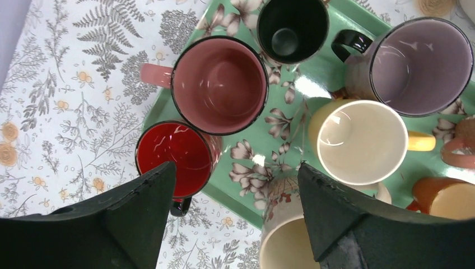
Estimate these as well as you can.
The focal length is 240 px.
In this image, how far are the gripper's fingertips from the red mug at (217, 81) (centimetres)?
Approximately 19.8 cm
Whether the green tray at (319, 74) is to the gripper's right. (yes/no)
Yes
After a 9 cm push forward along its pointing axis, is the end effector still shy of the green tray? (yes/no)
Yes
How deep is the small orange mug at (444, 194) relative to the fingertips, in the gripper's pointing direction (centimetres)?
Approximately 4.2 cm
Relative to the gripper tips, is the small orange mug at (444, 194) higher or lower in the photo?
Lower
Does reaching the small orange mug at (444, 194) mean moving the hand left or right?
Right
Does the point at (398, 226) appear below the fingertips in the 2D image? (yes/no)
Yes
